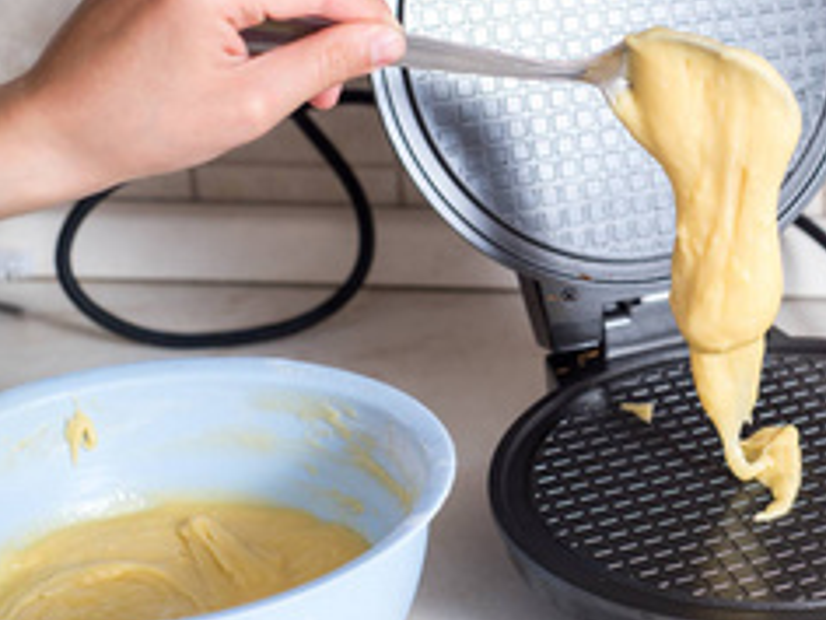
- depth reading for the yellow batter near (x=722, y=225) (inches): 39
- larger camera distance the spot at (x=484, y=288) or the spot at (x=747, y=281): spot at (x=484, y=288)
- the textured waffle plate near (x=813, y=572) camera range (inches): 36
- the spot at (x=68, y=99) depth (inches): 35
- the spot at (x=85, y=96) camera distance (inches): 34
